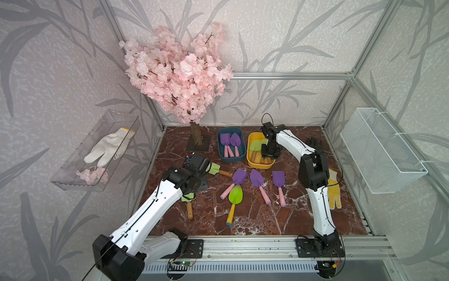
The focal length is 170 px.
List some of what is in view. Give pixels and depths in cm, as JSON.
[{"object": "purple shovel pink handle", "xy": [225, 138], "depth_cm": 113.4}, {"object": "purple square shovel", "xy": [226, 143], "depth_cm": 111.6}, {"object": "purple pointed shovel", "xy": [235, 139], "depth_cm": 113.5}]
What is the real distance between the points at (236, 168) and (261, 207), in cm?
26.3
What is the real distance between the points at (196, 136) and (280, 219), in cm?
65.2
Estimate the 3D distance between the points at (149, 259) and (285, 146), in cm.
60.1
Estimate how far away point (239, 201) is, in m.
0.885
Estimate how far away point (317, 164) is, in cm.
65.2
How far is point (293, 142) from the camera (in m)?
0.682
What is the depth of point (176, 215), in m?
0.848
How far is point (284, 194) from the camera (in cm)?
91.1
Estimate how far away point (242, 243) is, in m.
0.782
